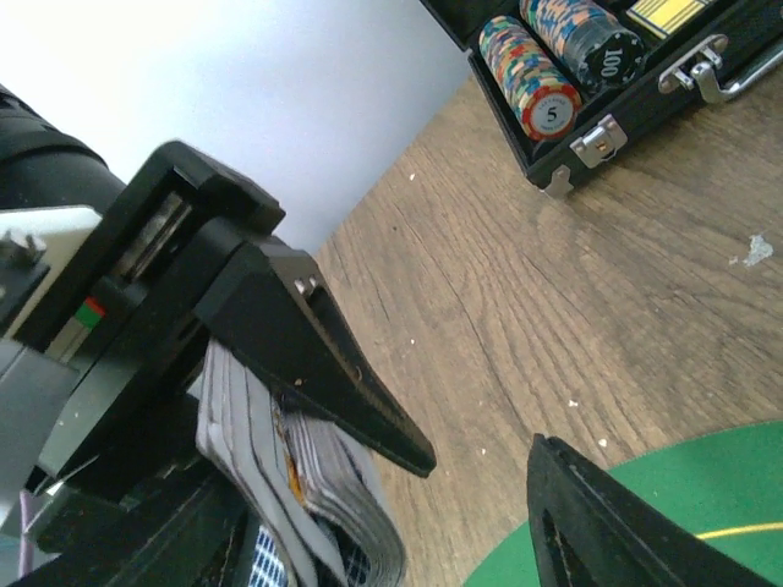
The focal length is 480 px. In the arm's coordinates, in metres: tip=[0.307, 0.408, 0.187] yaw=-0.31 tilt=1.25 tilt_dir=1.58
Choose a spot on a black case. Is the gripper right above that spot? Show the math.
Black case: at (740, 31)
Where the gripper would land: (690, 572)
Error right in the picture ≈ 0.121 m
Error up in the picture ≈ 0.225 m
Picture right, in the arm's axes = (cos(yaw), sin(yaw)) = (cos(-0.31), sin(-0.31)) = (0.952, -0.305)
Picture up, in the arm's axes = (-sin(yaw), cos(yaw)) = (0.305, 0.952)
Move = error right × picture right + error up × picture up = 0.121 × (0.952, -0.305) + 0.225 × (0.305, 0.952) = (0.184, 0.177) m
Goal = tip + move = (0.307, 0.408) + (0.184, 0.177) = (0.491, 0.585) m
Length of the move = √(0.184² + 0.177²) = 0.255 m
Lined up (within 0.02 m)? 0.255 ≥ 0.02, so no
